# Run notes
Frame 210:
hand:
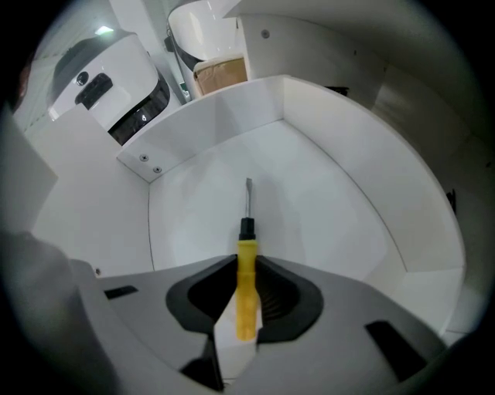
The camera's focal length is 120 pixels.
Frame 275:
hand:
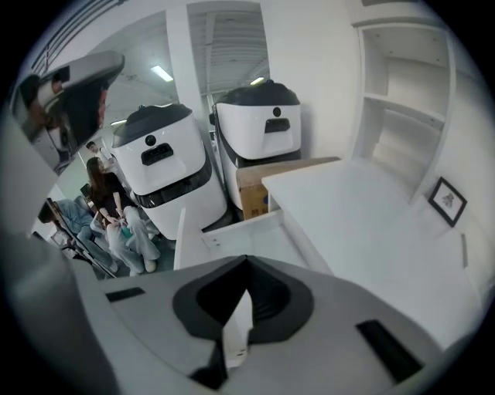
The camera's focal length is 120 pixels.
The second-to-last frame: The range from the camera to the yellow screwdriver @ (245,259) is 0.101 meters.
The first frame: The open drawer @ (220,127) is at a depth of 0.163 meters.
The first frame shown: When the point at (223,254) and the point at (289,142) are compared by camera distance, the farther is the point at (289,142).
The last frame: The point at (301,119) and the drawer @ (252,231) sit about 0.964 meters from each other.
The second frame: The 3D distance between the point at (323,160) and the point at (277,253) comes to 0.536 meters.
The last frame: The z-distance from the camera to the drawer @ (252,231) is 0.390 meters.
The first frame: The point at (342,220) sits 0.108 meters from the camera.
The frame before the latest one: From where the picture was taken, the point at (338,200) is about 0.118 meters away.
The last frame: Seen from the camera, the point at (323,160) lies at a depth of 0.556 meters.
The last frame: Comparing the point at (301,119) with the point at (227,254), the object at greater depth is the point at (301,119).
